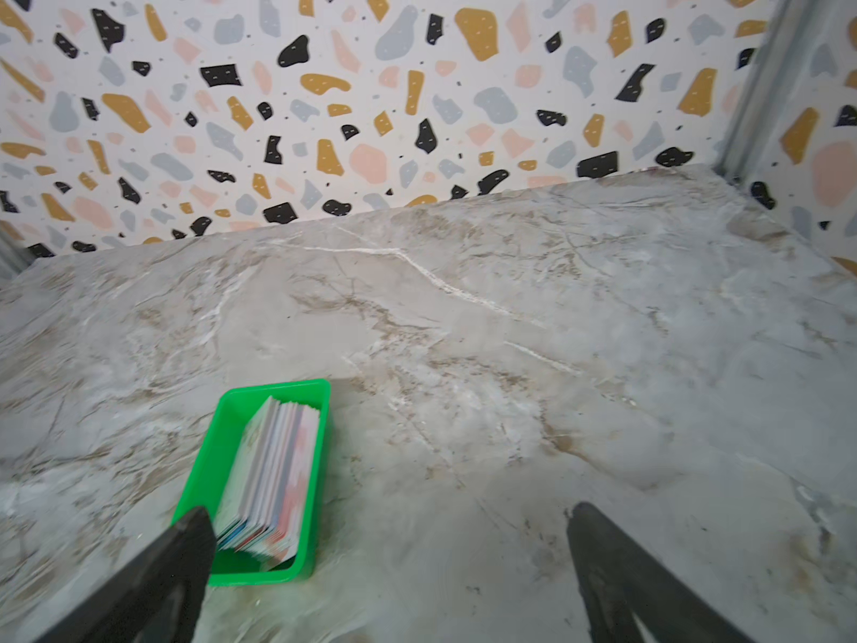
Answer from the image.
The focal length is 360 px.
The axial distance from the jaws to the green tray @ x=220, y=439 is 15.0 centimetres.
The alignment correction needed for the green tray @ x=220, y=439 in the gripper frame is 13.8 centimetres to the left and 11.7 centimetres down.
